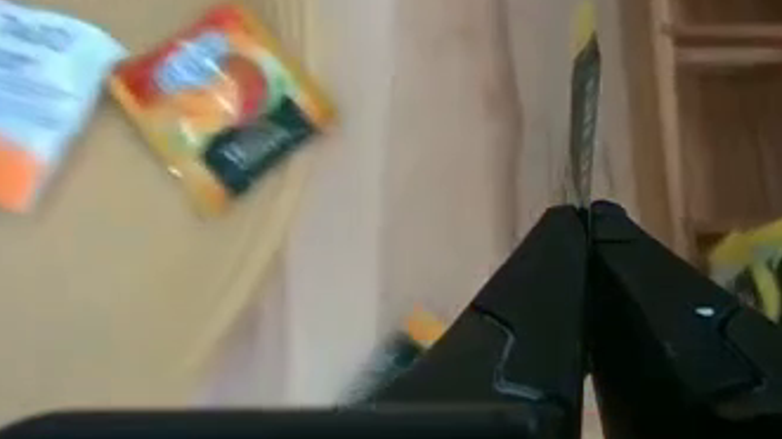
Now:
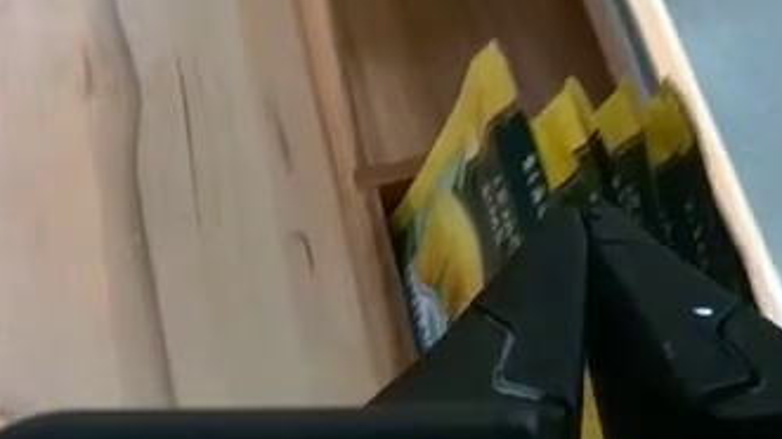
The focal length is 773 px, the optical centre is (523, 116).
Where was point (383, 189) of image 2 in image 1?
[699, 236]
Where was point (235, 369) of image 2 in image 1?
hidden
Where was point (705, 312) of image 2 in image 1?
on the gripper
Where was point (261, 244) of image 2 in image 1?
hidden
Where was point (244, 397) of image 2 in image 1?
hidden
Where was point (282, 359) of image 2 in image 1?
hidden
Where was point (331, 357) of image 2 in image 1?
hidden
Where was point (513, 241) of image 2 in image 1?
out of view
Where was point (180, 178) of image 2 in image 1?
[541, 187]
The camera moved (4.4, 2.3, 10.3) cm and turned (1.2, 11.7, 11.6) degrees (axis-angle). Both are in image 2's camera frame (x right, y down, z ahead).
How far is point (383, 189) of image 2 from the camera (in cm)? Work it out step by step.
Same point in image 1: (699, 236)
Lens distortion: small
Without the rotation = (699, 236) rotated by (-1.2, -11.7, -11.6) degrees = (561, 228)
Shift in x = 561 - 383 = 178 px
Pixels from centre = 561 - 523 = 38 px
Depth = (focal length * move right - pixels from centre * move ahead) / shift = (773 * 4.4 - 38 * 10.3) / 178 = (3401.2 - 391.4) / 178 = 3009.8 / 178 = 16.9 cm
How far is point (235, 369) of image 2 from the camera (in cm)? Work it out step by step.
Same point in image 1: hidden, so can't triangulate
Depth ~ 19.4 cm
